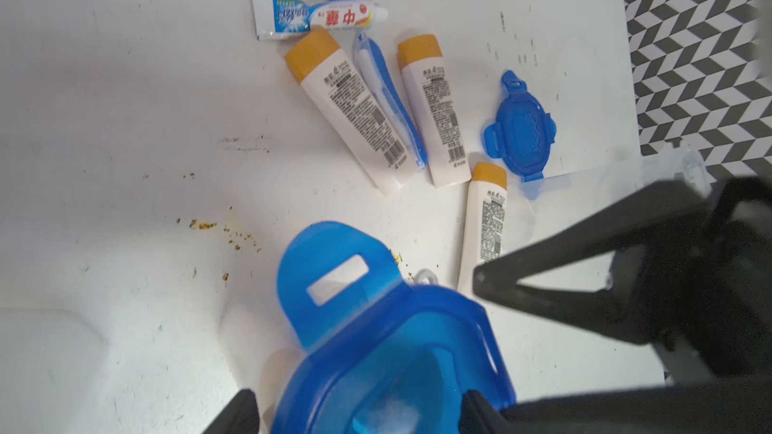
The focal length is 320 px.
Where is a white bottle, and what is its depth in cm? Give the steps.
Pixel: (422, 64)
Edge pixels: (414, 115), (452, 106)
Apparent size = sqrt((452 - 414)^2 + (115 - 106)^2) = 39 px
Real size: about 3.4 cm
Distance = focal length * real size / apparent size = 320 * 3.4 / 39 = 27.9 cm
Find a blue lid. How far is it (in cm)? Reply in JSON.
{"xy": [521, 134], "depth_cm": 34.5}
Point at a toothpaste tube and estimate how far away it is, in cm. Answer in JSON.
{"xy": [285, 18], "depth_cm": 22.3}
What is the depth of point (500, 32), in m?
0.358
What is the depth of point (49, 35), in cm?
16.9
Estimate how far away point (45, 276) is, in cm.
16.3
